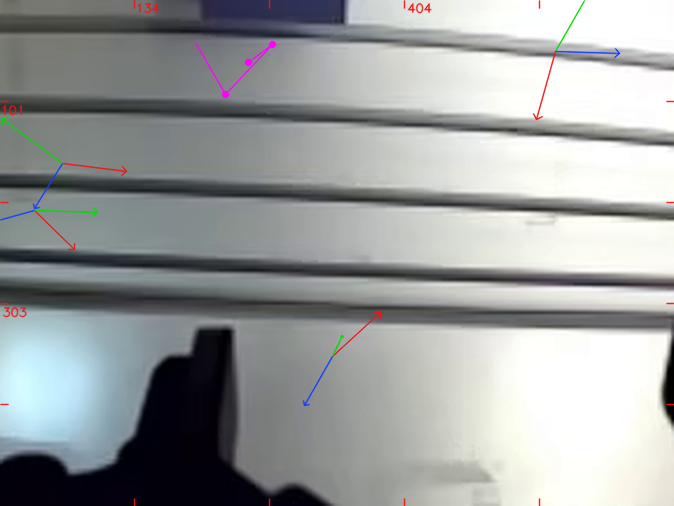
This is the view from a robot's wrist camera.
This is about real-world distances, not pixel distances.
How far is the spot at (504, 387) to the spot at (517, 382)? about 10 mm
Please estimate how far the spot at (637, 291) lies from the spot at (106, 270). about 357 mm
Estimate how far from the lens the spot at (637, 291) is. about 595 mm
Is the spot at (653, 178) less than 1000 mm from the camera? yes
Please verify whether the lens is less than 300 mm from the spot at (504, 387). no
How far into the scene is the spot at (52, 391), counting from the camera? about 580 mm
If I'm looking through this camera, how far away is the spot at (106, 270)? about 567 mm
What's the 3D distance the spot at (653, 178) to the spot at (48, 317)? about 405 mm
